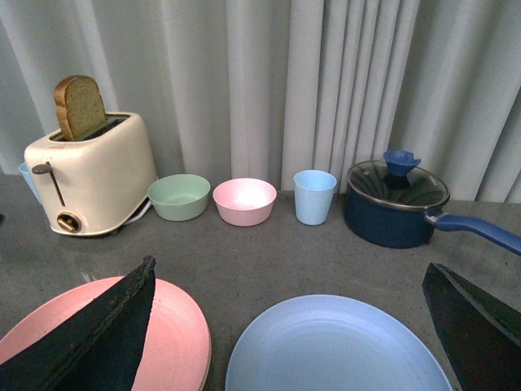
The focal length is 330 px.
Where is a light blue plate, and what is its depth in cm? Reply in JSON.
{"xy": [326, 342], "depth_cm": 38.4}
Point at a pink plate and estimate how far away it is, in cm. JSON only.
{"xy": [177, 344], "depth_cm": 37.5}
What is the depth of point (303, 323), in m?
0.401
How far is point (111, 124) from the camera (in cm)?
60.4
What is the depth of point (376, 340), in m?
0.384
